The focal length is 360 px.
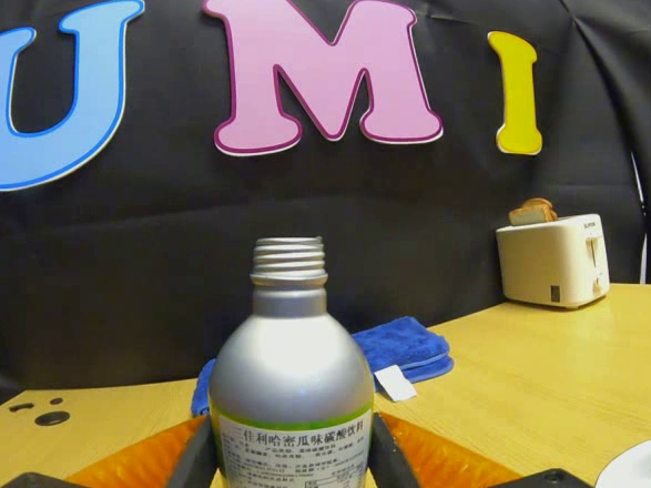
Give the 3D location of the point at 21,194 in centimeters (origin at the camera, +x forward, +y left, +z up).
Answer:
(32.5, 38.3, 7.8)

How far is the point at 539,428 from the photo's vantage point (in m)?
0.237

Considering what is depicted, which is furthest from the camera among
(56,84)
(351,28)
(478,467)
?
(351,28)

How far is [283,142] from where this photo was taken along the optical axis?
0.444m

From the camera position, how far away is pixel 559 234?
0.548 metres

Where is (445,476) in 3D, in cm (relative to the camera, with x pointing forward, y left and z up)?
(8.0, -3.8, -7.8)

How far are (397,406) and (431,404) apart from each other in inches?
1.52

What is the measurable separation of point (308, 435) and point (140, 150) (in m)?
0.413

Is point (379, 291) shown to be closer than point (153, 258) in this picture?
No

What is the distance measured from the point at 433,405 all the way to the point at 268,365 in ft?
1.024

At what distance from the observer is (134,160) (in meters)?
0.378

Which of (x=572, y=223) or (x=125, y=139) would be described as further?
(x=572, y=223)

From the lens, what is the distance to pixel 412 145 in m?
0.524

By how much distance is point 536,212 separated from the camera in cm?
61.3

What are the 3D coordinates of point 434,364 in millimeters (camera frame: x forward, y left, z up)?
(425, -146, -176)

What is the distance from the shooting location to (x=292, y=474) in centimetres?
9.4

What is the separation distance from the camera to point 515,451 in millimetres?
216

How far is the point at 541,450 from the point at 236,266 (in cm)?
41.7

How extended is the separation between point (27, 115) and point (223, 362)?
0.477 m

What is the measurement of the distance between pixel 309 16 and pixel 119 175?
0.394 m

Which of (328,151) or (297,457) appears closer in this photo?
(297,457)

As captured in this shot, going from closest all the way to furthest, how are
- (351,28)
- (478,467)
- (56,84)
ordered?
(478,467) → (56,84) → (351,28)

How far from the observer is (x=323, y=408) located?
0.096m
